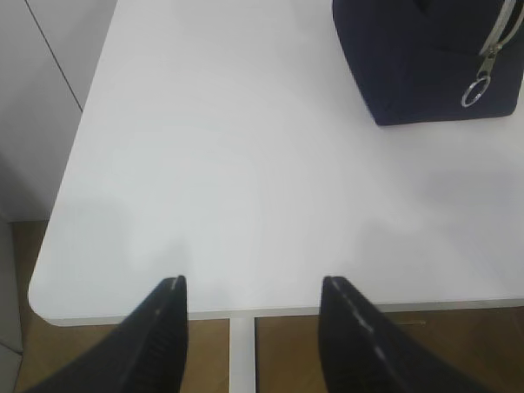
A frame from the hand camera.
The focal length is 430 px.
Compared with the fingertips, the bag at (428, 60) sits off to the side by 135 mm right.
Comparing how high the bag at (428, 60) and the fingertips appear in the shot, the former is higher.
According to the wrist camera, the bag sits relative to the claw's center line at 53 mm up.
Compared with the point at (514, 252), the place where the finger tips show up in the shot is lower.
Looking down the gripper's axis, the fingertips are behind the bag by 246 mm.
